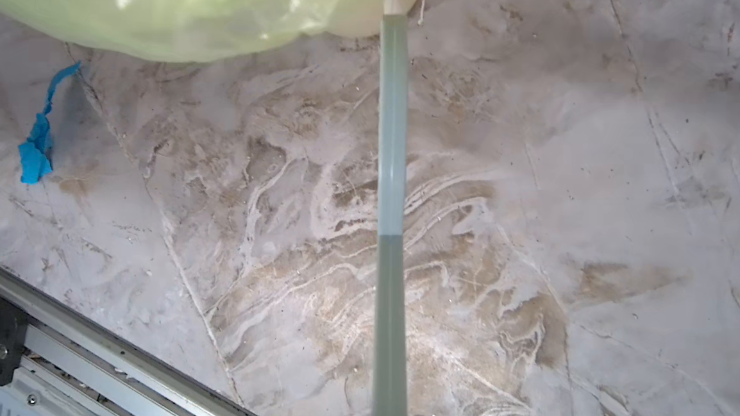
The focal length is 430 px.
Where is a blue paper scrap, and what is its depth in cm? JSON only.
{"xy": [36, 147], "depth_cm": 36.5}
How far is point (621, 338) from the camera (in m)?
0.266
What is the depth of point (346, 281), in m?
0.312
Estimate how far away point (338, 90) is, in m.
0.306
